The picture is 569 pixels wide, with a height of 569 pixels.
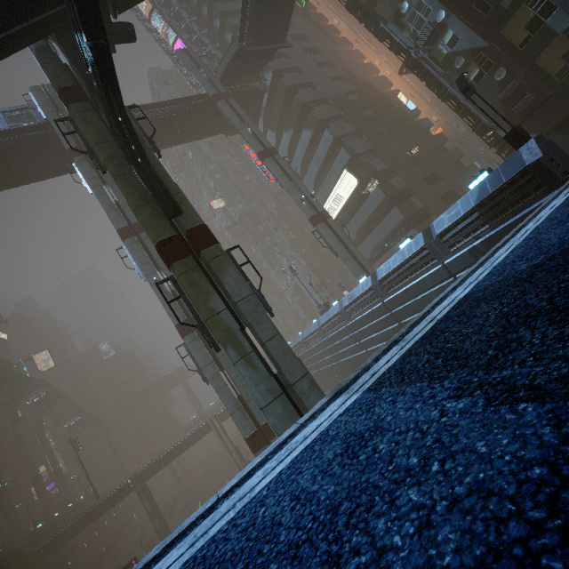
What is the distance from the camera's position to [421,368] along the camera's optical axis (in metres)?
2.69

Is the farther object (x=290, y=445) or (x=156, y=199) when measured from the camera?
(x=156, y=199)

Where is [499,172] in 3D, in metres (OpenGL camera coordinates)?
(9.55, 4.96, -12.65)

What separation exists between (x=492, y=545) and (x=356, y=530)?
0.65 m

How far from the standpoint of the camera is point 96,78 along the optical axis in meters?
10.2

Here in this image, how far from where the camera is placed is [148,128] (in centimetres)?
3106

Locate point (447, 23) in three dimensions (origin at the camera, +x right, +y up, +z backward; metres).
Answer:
(11.21, 17.93, -19.55)

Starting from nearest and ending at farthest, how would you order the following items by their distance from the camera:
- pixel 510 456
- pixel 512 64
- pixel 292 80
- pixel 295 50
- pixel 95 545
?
pixel 510 456
pixel 512 64
pixel 292 80
pixel 295 50
pixel 95 545

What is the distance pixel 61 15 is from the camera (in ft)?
44.7

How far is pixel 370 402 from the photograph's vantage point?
279 centimetres

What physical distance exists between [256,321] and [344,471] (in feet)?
29.0

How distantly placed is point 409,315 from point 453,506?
20244 millimetres

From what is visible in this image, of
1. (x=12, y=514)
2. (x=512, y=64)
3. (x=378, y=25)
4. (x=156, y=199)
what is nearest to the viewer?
(x=156, y=199)

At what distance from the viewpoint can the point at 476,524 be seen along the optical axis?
981 millimetres

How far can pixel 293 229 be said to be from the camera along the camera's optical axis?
6181cm

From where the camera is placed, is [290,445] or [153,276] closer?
[290,445]

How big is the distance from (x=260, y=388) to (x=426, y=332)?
708 cm

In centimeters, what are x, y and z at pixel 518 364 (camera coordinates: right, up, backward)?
(139, -47, -169)

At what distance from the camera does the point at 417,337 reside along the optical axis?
152 inches

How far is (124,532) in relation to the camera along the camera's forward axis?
6288cm

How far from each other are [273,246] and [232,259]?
47.4 m

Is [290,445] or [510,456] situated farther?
[290,445]

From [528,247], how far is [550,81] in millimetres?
22753
